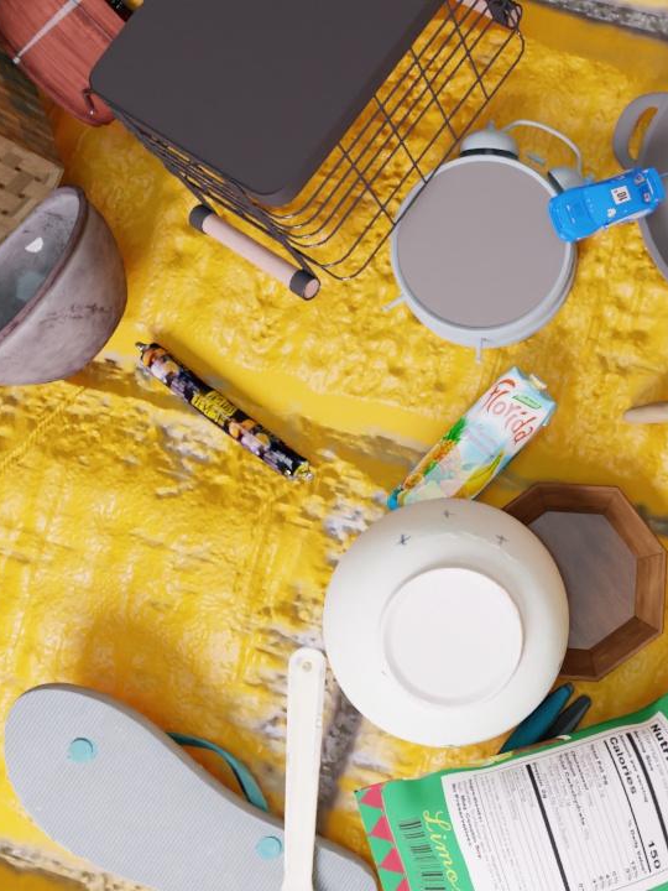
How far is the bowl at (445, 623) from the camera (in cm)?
67.5
